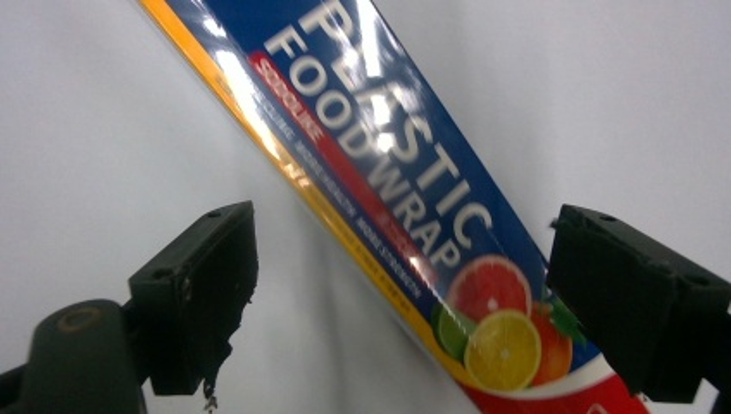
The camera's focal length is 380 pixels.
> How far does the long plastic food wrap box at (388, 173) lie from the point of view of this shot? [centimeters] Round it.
Looks like 11 centimeters.
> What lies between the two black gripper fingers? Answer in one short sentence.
A long box of plastic food wrap lies between them.
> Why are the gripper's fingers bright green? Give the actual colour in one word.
Black
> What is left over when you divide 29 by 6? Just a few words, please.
A remainder of 5
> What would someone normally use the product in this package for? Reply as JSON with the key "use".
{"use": "covering or wrapping food to keep it fresh"}
